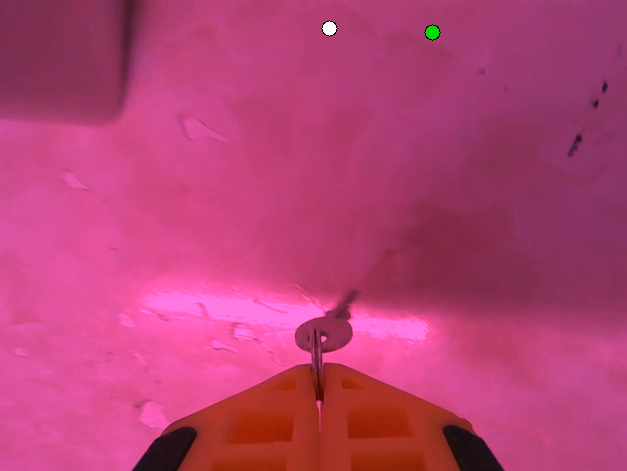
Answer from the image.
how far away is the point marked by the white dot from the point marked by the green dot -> approximately 29 millimeters
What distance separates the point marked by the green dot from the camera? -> approximately 108 millimeters
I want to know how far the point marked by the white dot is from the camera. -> approximately 112 millimeters
